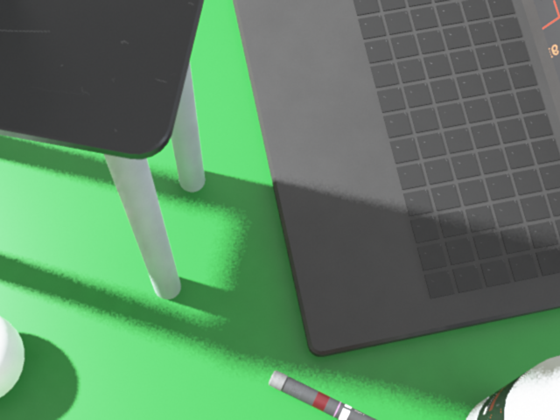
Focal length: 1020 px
[request] How much is the distance from the point at [507, 93] to the laptop at [463, 157]? Roughly is fine.
[reply] 6 cm
[request] What is the depth value of the laptop at [463, 157]? Roughly is fine.
[reply] 69 cm
[request] Q: distance between the point at [327, 405] and the point at [530, 253]? Roughly is fine.
[reply] 17 cm
[request] Find the depth of the point at [308, 10]. Roughly is fine.
[reply] 72 cm
[request] Give me the range from the camera to the point at [360, 131]. Roughly is fine.
[reply] 69 cm
[request] From the point at [379, 189], how far is the point at [360, 131]? Roughly is fine.
[reply] 4 cm
[request] What's the camera depth reading for the point at [44, 200]? Roughly is fine.
[reply] 68 cm
